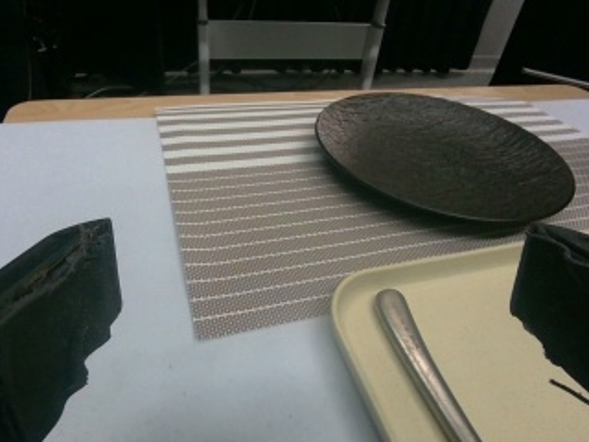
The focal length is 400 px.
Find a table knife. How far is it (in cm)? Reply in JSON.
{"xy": [422, 360], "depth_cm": 19.0}
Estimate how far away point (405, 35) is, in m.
2.281
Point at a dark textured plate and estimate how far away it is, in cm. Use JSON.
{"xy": [444, 153], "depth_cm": 35.1}
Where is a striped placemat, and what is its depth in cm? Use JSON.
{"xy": [256, 221], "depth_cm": 26.9}
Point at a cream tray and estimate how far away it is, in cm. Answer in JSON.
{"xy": [477, 304], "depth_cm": 22.6}
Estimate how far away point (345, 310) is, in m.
0.210
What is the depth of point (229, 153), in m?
0.336
